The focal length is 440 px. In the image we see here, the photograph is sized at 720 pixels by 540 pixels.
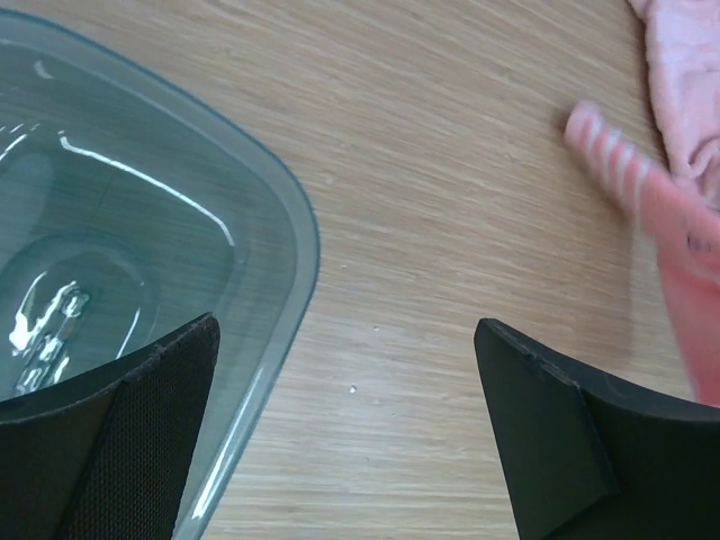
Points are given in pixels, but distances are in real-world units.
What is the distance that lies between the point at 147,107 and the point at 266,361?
16.9 cm

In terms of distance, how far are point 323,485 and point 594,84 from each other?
1.594ft

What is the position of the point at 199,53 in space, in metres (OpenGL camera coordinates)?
(-0.122, 0.165, -0.329)

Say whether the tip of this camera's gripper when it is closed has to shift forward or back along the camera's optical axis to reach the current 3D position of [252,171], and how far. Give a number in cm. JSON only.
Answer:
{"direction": "forward", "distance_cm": 12.2}

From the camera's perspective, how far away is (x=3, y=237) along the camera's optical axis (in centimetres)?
28.3

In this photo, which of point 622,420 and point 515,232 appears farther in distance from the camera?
point 515,232

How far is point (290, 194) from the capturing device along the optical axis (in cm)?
27.3

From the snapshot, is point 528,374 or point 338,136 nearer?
point 528,374

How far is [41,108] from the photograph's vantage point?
0.919ft

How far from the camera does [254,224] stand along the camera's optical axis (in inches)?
13.42

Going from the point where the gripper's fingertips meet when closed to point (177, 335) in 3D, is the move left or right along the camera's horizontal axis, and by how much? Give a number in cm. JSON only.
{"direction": "left", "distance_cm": 4.8}

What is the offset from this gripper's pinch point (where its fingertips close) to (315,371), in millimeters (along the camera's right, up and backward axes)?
(-33, -62, -207)

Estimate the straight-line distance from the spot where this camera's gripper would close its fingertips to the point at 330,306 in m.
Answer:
0.213

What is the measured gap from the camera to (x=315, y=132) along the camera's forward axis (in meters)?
0.360

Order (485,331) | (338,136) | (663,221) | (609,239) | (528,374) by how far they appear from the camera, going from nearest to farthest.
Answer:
(528,374) < (485,331) < (338,136) < (663,221) < (609,239)

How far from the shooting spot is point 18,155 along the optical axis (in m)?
0.286

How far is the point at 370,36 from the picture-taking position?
38.0 cm

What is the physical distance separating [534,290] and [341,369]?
8.34 inches

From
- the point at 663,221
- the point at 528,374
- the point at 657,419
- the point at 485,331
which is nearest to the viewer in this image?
the point at 657,419

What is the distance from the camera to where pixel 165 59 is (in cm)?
32.1

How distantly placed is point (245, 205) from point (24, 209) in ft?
0.469

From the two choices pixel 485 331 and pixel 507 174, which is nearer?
pixel 485 331

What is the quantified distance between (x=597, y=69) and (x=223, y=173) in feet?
1.366

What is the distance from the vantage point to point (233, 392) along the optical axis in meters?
0.333

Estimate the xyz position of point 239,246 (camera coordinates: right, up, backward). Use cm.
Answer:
(-9.3, 2.0, -33.7)

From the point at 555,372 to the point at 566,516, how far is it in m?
0.028

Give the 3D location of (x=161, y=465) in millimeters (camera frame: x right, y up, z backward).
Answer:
(-47, -45, -103)
